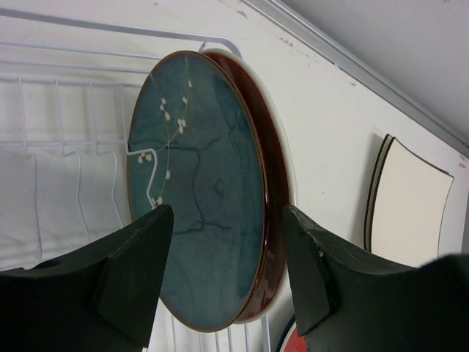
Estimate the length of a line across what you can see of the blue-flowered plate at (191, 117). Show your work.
Actual size ≈ 19.7 cm
Opposite edges: (180, 51), (213, 330)
Size in pixels = √((213 − 180)² + (330 − 51)²) = 281 px
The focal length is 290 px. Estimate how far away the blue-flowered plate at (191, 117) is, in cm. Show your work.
Distance = focal length × actual size ÷ size in pixels = 290 × 19.7 ÷ 281 = 20.3 cm
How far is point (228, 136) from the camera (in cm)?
17.9
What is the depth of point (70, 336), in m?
0.064
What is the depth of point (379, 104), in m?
0.528
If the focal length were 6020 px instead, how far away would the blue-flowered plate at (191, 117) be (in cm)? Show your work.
Distance = focal length × actual size ÷ size in pixels = 6020 × 19.7 ÷ 281 = 422.0 cm
